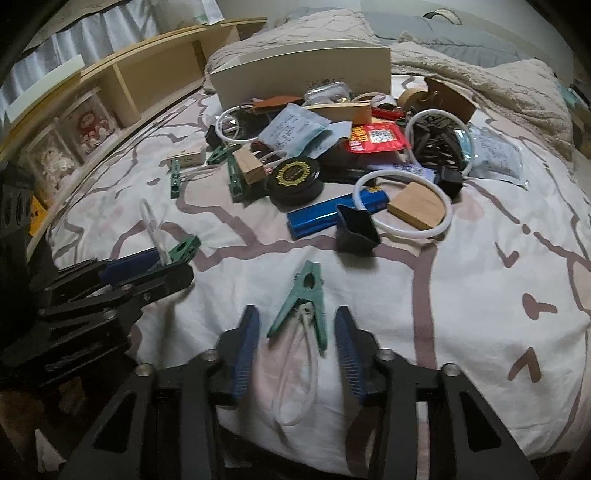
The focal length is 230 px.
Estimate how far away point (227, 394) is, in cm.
6.2
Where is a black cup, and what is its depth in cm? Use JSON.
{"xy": [357, 231], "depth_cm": 13.3}
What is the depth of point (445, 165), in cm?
18.2
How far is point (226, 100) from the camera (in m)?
0.314
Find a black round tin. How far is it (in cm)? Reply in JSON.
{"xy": [296, 175], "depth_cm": 18.9}
